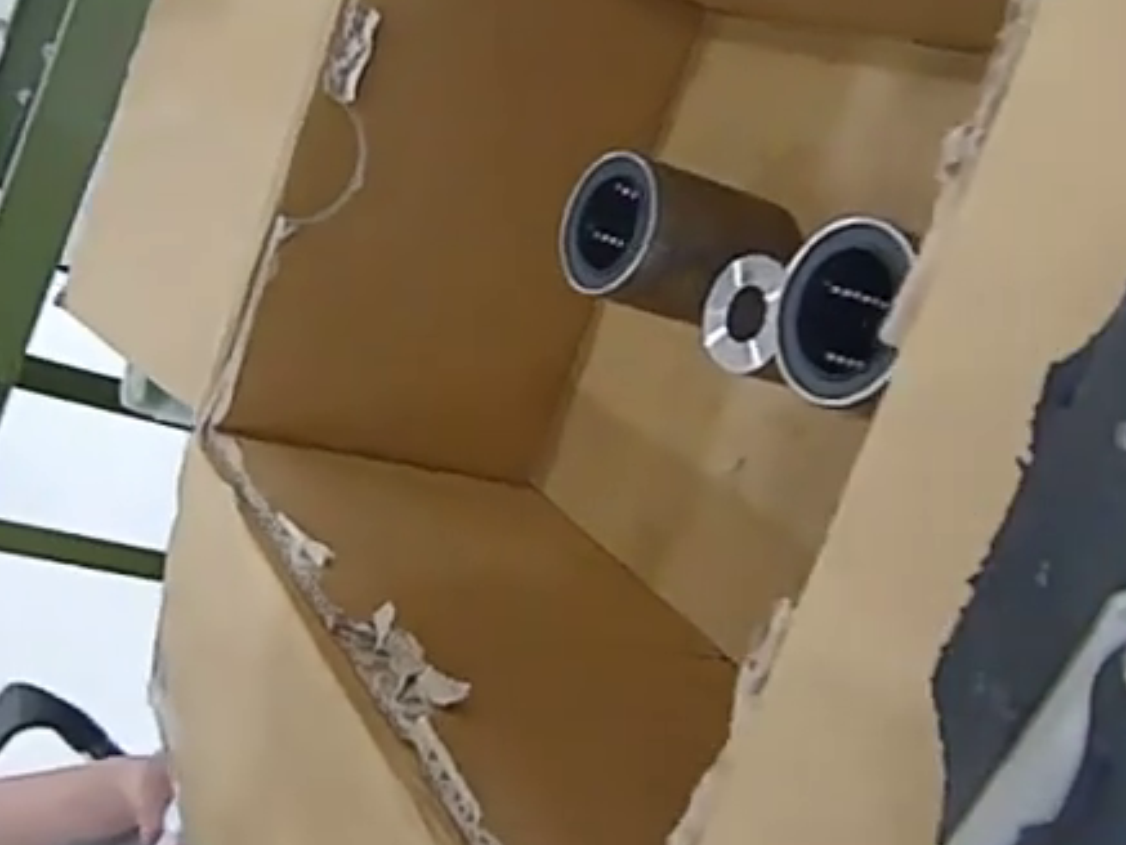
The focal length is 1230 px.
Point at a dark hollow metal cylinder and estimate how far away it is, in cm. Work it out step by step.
Pixel: (640, 238)
Opposite edges: (650, 310), (698, 179)
Size in pixels = sqrt((698 - 650)^2 + (310 - 179)^2) = 140 px
True size: about 4.7 cm
Distance from the camera = focal length * true size / size in pixels = 1230 * 4.7 / 140 = 41.3 cm
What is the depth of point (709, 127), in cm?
49.7
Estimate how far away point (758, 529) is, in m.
0.421
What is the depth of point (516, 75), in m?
0.485
